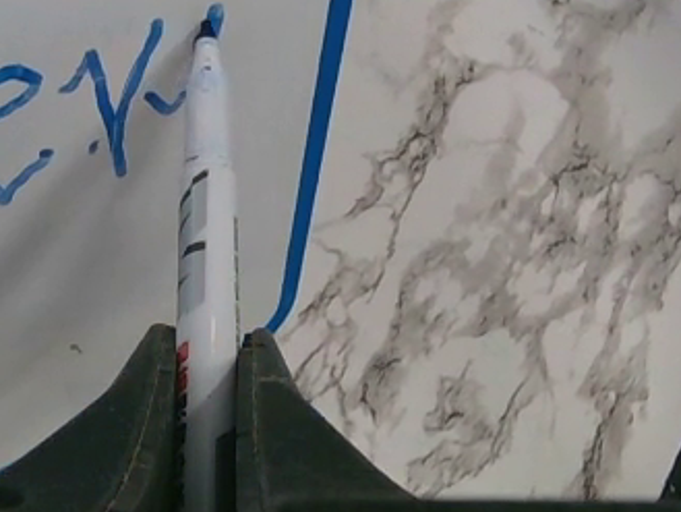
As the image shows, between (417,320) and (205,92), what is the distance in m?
0.20

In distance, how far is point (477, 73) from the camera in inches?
14.60

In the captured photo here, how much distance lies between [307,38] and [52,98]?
60mm

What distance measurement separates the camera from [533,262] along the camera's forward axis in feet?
1.23

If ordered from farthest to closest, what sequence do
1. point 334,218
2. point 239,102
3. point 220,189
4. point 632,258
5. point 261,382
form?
point 632,258 > point 334,218 > point 239,102 > point 220,189 > point 261,382

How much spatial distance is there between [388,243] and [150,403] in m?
0.23

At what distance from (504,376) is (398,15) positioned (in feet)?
0.53

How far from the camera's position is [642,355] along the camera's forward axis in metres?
0.41

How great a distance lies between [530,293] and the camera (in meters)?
0.37

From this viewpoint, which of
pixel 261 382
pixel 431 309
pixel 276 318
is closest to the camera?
pixel 261 382

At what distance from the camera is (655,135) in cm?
43.6

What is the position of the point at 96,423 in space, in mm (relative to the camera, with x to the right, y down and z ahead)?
(-29, 20, 95)

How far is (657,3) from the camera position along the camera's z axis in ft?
1.49

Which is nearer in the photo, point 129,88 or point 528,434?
point 129,88

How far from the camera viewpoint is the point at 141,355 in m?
0.12

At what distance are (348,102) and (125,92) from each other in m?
0.18

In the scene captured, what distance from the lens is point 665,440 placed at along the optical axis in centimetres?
40.8

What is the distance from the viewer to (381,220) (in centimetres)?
33.0

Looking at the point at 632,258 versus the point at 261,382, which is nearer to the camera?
the point at 261,382

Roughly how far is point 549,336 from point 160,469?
0.30 metres

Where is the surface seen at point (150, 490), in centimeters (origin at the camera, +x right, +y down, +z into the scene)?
(-2.1, 2.6, 8.9)

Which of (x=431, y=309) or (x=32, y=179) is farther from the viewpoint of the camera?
(x=431, y=309)

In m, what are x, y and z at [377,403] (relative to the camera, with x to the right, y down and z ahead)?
(0.014, 0.057, 0.318)
